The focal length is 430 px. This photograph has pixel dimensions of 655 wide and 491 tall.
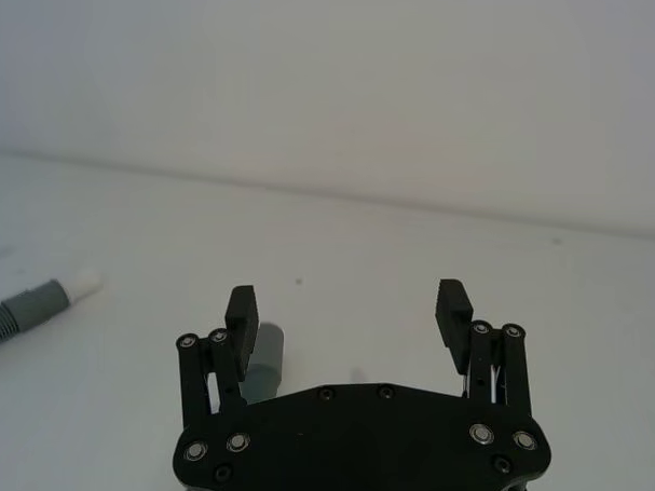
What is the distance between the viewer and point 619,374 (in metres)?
0.292

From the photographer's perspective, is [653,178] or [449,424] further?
[653,178]

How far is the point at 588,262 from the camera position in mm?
394

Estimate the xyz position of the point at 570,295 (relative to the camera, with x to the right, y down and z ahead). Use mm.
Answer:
(207, 42, 357)

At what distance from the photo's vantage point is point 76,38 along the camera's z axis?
18.10 inches

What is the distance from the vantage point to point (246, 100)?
1.510 ft

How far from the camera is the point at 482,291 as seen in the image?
357 millimetres

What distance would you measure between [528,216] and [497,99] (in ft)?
0.435

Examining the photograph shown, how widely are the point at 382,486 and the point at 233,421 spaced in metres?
0.041

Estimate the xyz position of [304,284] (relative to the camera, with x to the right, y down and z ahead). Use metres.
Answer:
(-0.019, 0.032, 0.355)

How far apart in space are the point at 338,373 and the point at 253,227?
19.2 centimetres

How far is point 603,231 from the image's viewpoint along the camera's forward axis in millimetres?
442

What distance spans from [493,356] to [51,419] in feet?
0.833

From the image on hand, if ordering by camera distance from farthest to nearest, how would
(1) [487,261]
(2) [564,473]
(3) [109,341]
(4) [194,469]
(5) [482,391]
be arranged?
(1) [487,261], (3) [109,341], (2) [564,473], (5) [482,391], (4) [194,469]

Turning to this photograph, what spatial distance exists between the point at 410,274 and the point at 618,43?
0.267 metres

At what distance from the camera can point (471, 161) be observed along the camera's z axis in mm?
440

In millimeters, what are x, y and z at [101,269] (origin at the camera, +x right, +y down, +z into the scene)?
(-193, 20, 362)

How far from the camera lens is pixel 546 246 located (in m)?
0.414

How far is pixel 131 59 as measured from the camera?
46.4cm

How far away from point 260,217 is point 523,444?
367 millimetres

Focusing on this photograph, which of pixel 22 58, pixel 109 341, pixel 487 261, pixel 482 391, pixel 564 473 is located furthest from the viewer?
pixel 22 58

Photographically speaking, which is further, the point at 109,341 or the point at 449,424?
the point at 109,341
